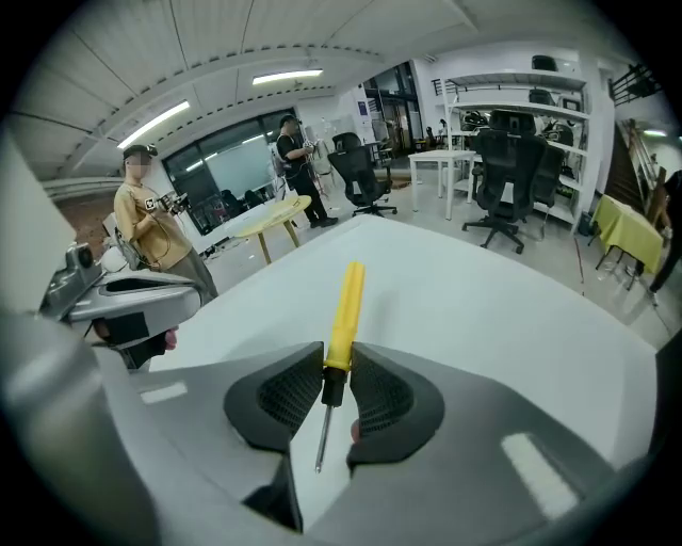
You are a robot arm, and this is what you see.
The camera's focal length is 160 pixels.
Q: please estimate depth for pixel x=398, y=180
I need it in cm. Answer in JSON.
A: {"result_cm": 327.3}
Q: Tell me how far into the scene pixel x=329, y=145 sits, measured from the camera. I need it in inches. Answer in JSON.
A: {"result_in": 144.3}
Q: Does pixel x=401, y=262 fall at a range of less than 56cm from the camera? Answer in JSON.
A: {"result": true}
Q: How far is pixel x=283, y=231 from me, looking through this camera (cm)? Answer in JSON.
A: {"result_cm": 279.9}
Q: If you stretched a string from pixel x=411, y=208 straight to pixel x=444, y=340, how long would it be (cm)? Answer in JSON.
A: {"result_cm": 249.5}
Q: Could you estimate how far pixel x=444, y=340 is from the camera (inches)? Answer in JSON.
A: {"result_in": 5.5}
